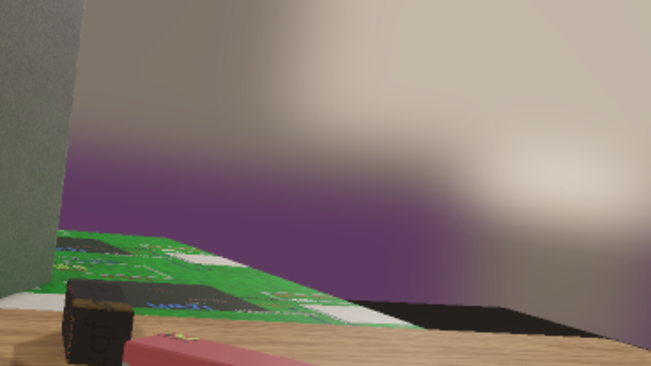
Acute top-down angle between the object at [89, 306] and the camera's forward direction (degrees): 17 degrees
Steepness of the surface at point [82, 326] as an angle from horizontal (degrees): 89 degrees
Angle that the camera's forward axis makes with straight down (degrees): 89 degrees
